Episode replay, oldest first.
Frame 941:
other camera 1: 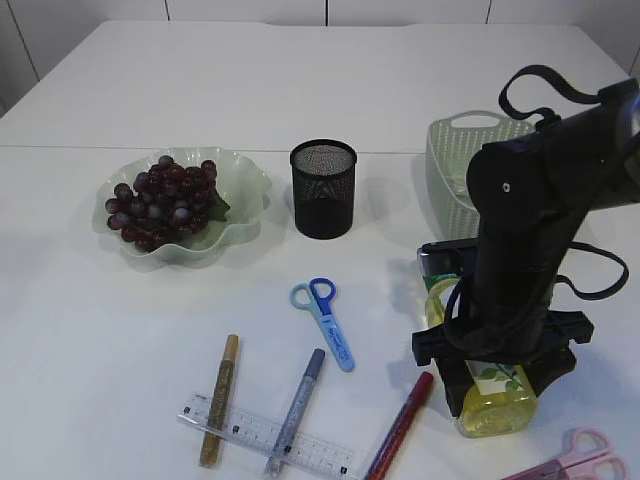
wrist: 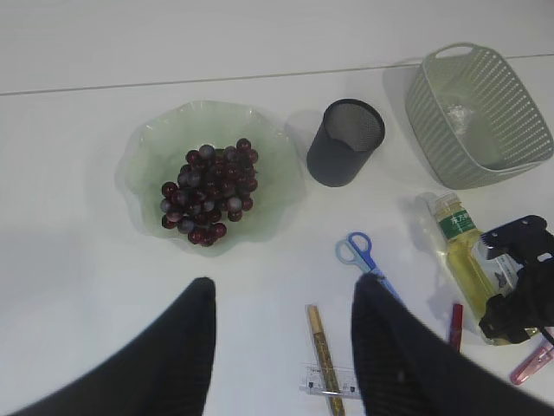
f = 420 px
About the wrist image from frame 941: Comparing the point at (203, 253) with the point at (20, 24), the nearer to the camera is the point at (203, 253).
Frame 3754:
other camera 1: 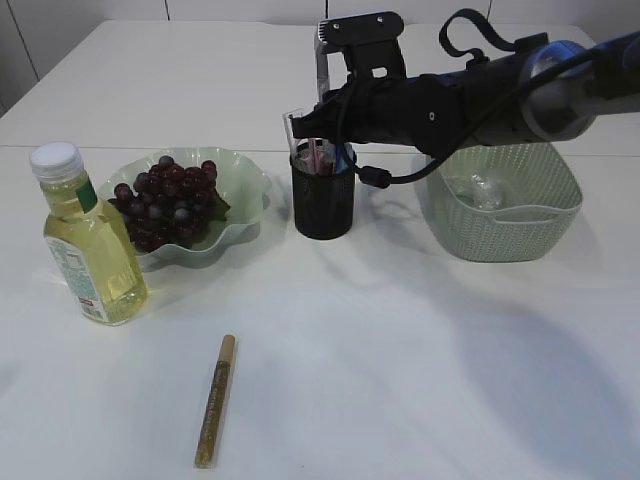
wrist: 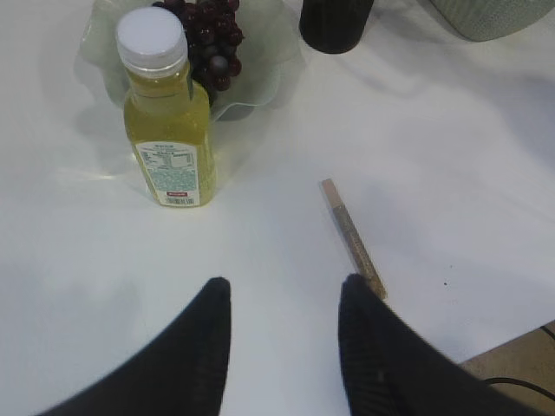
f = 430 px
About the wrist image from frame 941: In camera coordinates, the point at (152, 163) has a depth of 55.6 centimetres.
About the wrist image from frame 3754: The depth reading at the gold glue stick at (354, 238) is 41.5 centimetres.
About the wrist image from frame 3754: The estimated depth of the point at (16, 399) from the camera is 34.2 centimetres.
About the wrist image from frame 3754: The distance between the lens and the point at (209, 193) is 41.5 centimetres.
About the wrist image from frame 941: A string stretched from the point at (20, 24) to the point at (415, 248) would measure 68.1 centimetres.
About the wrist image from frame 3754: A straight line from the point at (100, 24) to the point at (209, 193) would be 21.4 centimetres long.
